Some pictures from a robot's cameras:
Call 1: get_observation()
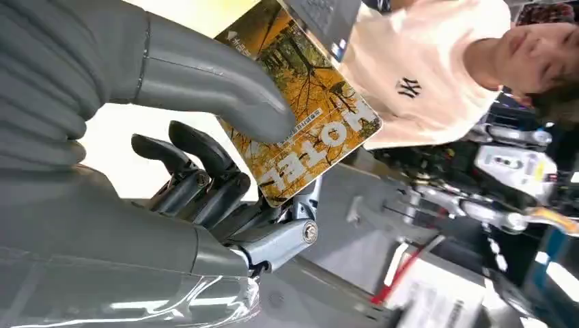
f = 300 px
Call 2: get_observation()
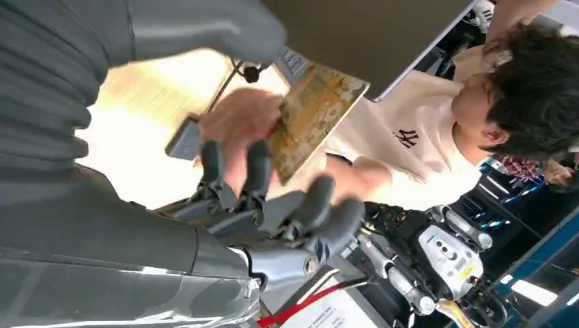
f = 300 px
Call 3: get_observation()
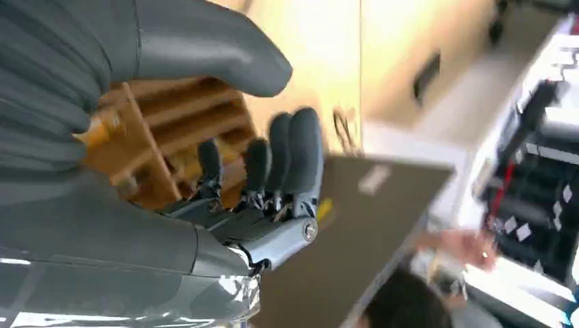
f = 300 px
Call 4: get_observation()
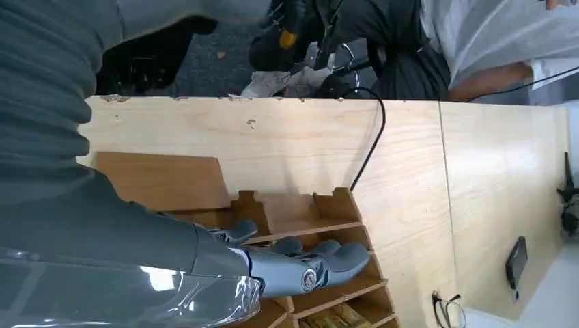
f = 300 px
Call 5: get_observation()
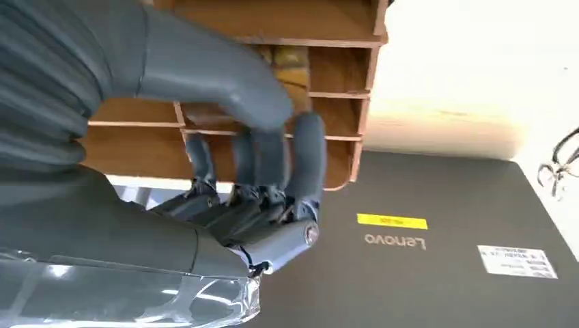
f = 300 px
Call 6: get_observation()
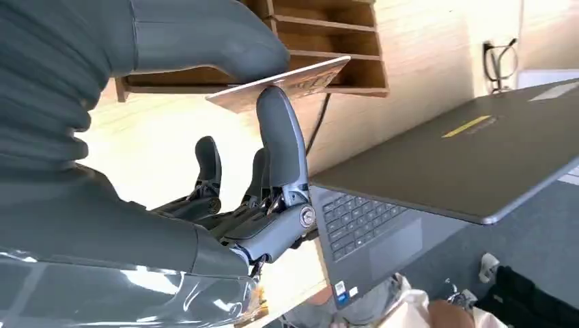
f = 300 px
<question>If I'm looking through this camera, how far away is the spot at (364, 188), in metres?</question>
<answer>0.28 m.</answer>
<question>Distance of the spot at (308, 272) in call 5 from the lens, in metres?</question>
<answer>0.28 m.</answer>
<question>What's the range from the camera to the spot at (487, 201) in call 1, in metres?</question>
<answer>1.75 m.</answer>
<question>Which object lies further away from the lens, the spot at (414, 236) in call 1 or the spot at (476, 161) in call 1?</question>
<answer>The spot at (414, 236) in call 1.</answer>
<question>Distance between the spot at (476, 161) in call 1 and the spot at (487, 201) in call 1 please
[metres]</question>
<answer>0.25 m.</answer>
